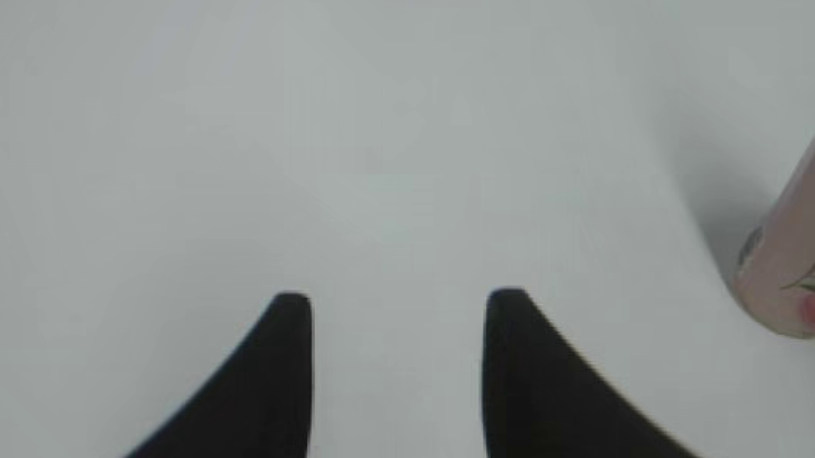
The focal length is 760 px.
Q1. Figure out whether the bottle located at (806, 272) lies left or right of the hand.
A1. Hmm, right.

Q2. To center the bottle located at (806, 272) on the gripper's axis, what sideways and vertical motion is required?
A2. It's 8.2 inches right and 5.2 inches down in the gripper's frame.

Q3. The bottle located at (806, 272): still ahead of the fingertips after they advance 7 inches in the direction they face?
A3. Yes

